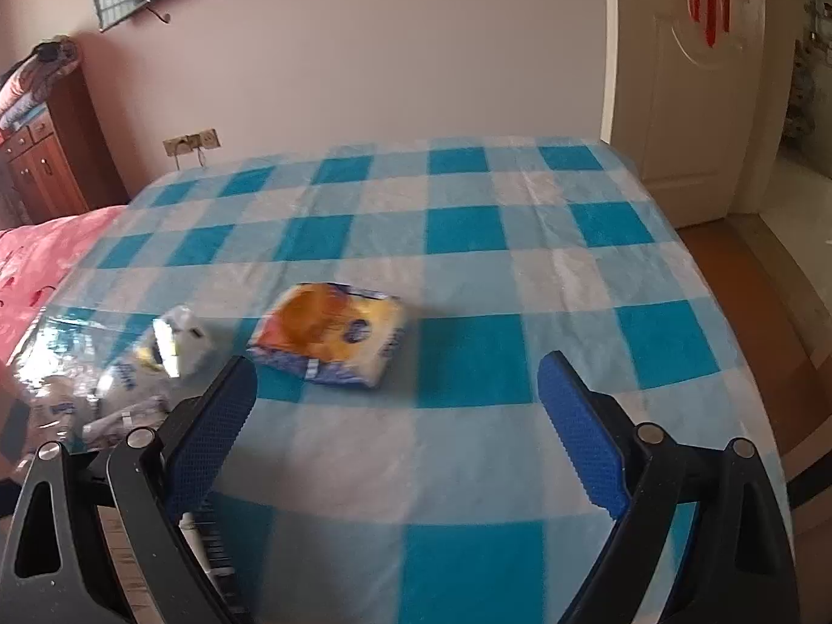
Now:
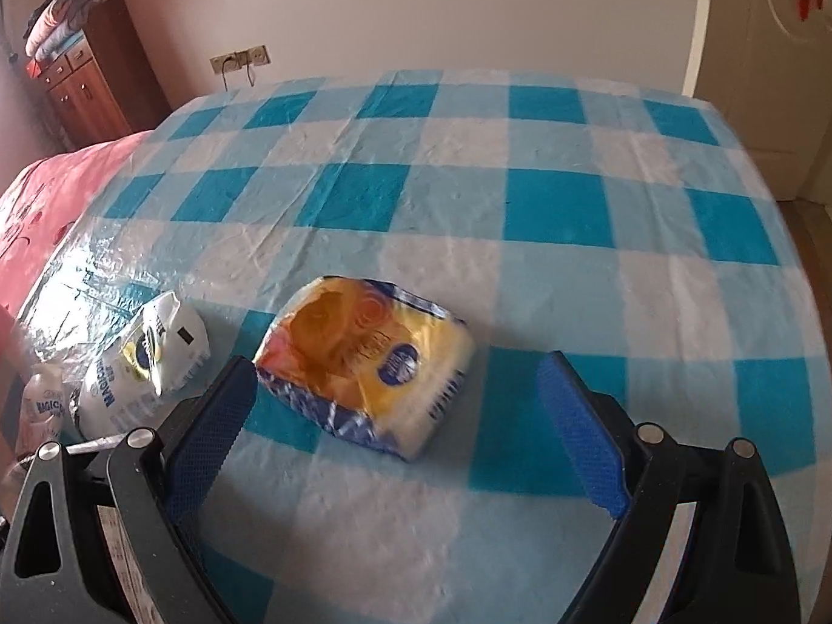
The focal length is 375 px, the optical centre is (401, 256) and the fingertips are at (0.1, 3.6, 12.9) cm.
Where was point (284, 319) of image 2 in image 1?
[274, 311]
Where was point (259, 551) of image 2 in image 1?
[261, 486]
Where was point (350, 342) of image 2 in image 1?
[320, 324]
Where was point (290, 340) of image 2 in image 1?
[280, 322]
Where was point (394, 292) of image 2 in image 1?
[349, 290]
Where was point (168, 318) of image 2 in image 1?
[180, 321]
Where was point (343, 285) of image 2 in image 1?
[314, 287]
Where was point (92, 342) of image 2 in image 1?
[100, 360]
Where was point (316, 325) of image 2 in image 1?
[297, 313]
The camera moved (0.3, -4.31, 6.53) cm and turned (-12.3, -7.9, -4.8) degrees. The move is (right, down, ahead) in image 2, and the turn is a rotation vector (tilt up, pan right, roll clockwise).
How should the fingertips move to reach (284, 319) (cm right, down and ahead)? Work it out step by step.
In image 1: (274, 311)
Lens distortion: small
Corrected for the turn = (274, 311) rotated by (12.3, 7.9, 4.8) degrees = (329, 221)
Parallax in y = 221 - 319 = -98 px
Pixels from centre = 221 - 256 = -35 px
Depth = (focal length × move down - pixels from centre × move ahead) / parallax = (375 × (-4.31) - (-35) × 6.53) / (-98) = (-1616.25 - (-228.55)) / (-98) = -1387.7 / (-98) = 14.2 cm
Right of the camera ≈ -4.6 cm
Down from the camera ≈ 2.5 cm
From the fingertips = (right, down, depth) - fingertips = (-4.6, 2.5, 14.2) - (0.1, 3.6, 12.9) = (-4.7, -1.1, 1.3) cm
If I closed now, would that point be between the fingertips? no
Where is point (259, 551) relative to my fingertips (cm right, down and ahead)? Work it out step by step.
In image 1: (261, 486)
Lens distortion: too large to triangulate
Estimated depth ≈ 10.0 cm
Right of the camera ≈ -5.3 cm
Down from the camera ≈ 11.0 cm
From the fingertips = (right, down, depth) - fingertips = (-5.3, 11.0, 10.0) - (0.1, 3.6, 12.9) = (-5.4, 7.4, -2.9) cm
If I closed now, would that point be between the fingertips? no
